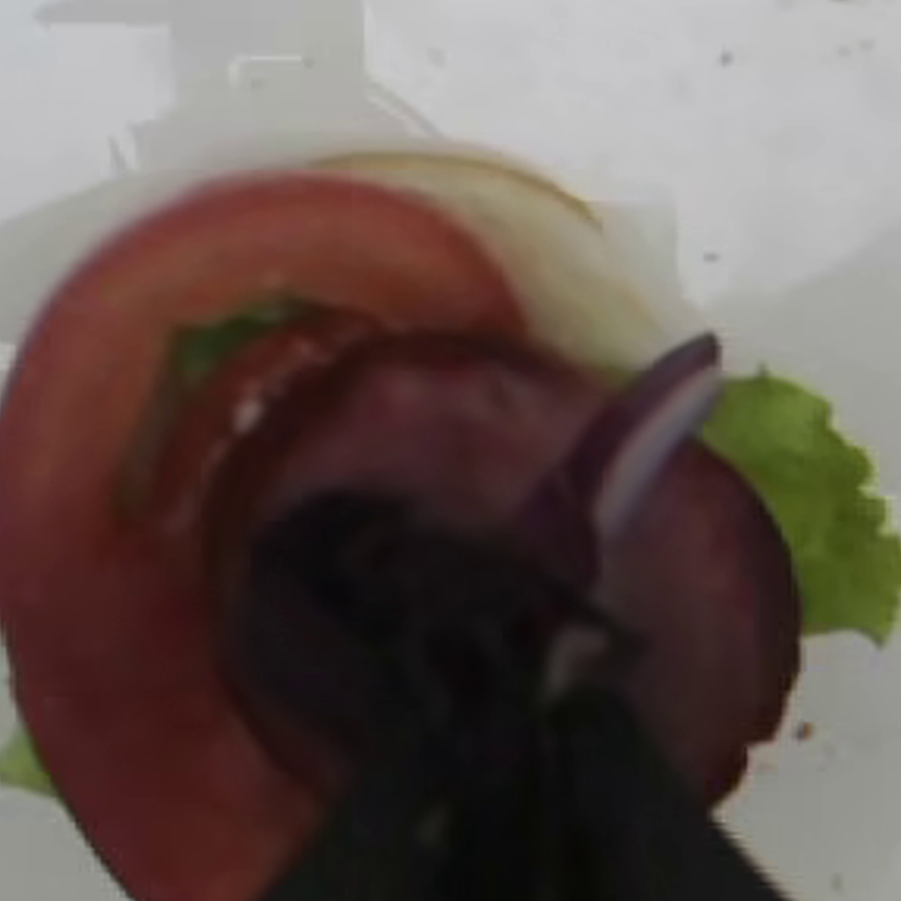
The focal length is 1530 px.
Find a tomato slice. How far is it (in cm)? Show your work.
Pixel: (193, 817)
Edges: (75, 814), (337, 179)
Size in pixels = sqrt((337 - 75)**2 + (814 - 179)**2) = 687 px
Real size ~ 7.3 cm
Depth = focal length * real size / size in pixels = 1530 * 7.3 / 687 = 16.3 cm
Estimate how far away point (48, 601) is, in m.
0.159
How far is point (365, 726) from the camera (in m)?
0.133
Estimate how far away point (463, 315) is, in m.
0.156
